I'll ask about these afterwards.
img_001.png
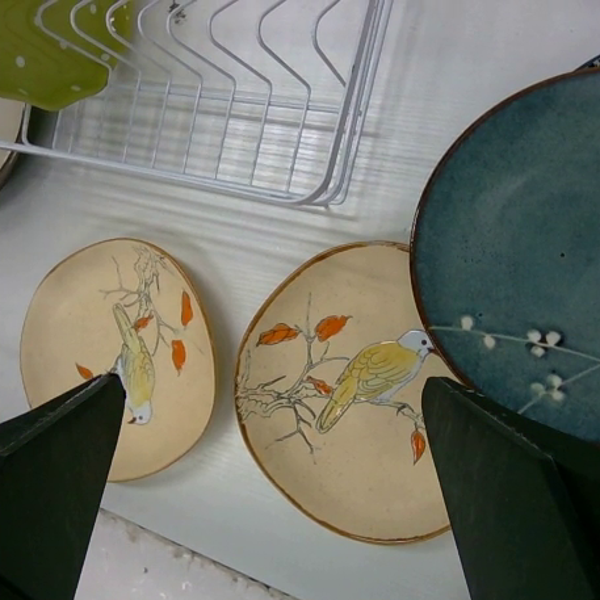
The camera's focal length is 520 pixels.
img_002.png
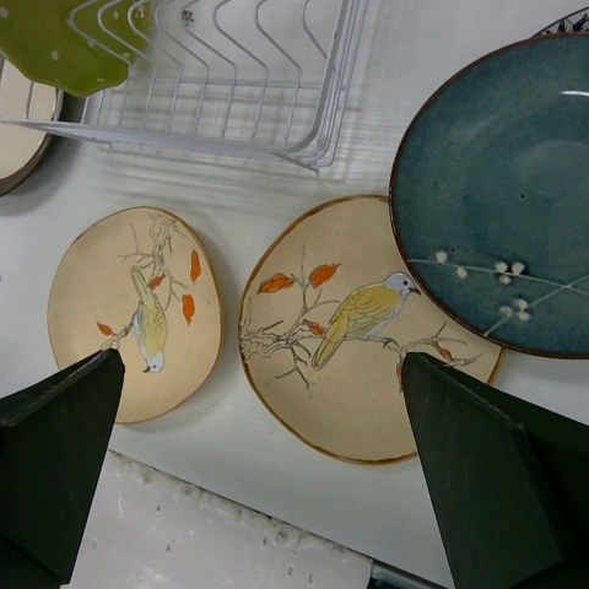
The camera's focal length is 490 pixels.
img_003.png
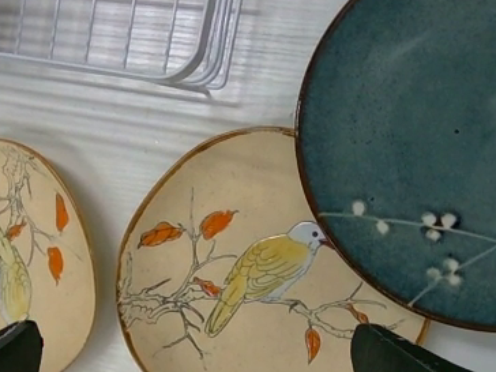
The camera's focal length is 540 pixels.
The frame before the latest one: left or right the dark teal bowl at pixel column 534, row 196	right
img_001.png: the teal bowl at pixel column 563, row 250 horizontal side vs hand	right
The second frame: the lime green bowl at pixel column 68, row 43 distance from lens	41 cm
